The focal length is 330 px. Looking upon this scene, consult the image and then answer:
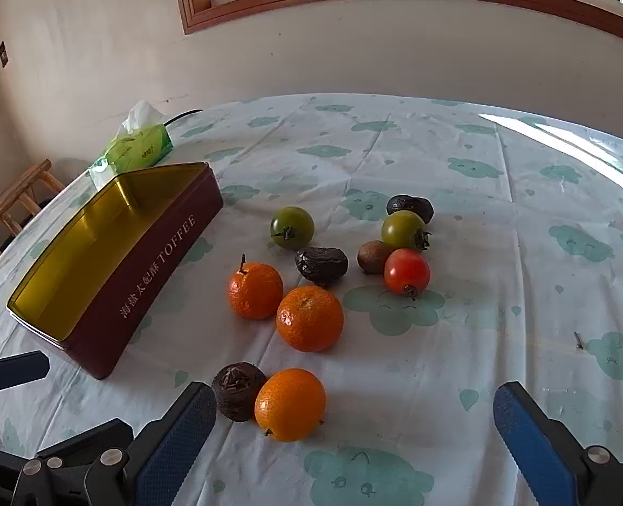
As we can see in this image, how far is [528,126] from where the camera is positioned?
425mm

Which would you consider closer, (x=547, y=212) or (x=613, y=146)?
(x=547, y=212)

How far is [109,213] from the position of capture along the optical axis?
37.5cm

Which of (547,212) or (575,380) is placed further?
(547,212)

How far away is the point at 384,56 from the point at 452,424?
93.3 cm

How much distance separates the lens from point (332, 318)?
0.632 feet

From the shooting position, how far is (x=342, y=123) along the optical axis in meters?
0.48

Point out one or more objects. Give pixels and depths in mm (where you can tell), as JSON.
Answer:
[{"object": "desk", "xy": [572, 246], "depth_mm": 229}, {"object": "wooden chair", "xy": [12, 208]}]

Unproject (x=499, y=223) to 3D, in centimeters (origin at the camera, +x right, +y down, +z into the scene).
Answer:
(16.8, -3.1, 26.5)

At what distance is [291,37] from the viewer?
86.1 cm

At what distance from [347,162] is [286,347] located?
24.3cm

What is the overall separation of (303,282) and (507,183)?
0.25 metres

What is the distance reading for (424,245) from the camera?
233 mm

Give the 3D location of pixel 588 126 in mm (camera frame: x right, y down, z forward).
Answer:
(764, -398, 653)

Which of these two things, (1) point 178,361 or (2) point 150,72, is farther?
(2) point 150,72

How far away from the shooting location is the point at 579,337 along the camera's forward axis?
0.17 meters

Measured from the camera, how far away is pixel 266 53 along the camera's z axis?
0.92 m

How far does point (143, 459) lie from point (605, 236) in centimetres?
37.7
